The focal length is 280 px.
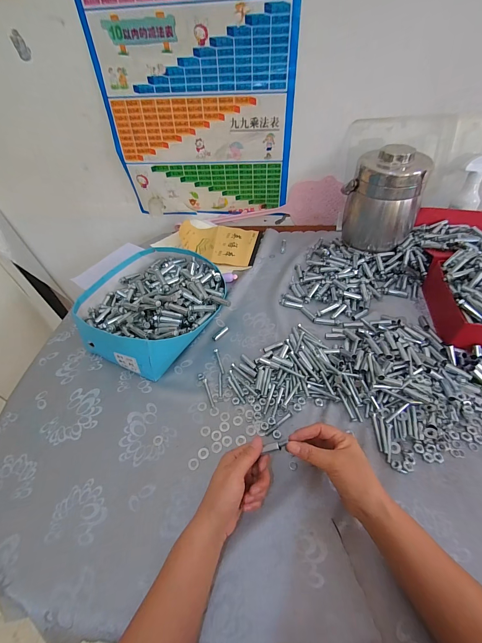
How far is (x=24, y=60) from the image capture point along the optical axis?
0.67 meters

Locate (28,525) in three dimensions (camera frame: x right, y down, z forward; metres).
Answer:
(-0.291, 0.280, 0.385)

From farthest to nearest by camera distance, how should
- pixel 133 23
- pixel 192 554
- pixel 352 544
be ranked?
pixel 133 23 → pixel 352 544 → pixel 192 554

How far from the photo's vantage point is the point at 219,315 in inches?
24.50

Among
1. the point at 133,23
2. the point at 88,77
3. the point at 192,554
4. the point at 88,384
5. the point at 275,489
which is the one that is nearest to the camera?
the point at 192,554

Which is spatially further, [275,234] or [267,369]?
[275,234]

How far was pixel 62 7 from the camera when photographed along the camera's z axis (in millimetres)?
593

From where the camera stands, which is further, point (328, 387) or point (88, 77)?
point (88, 77)

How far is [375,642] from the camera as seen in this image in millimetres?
287

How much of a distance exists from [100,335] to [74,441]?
0.18 m

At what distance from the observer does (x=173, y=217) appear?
2.975 feet

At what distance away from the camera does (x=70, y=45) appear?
63.7 cm

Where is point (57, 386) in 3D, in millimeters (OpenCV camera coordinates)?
(-349, 123, 532)

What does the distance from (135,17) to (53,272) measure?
89.5 centimetres

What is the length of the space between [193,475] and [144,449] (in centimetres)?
9.0

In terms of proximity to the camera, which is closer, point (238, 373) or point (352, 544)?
point (352, 544)

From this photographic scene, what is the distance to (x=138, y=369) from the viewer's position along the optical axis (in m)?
0.51

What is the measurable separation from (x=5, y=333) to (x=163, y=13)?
113.1 centimetres

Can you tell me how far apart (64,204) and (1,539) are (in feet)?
3.10

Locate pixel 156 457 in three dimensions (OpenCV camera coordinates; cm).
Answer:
(-13.0, 20.9, 43.0)

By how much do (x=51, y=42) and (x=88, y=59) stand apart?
0.09 meters

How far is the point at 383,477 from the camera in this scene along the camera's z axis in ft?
1.28

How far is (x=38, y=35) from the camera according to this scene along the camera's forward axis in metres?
0.64
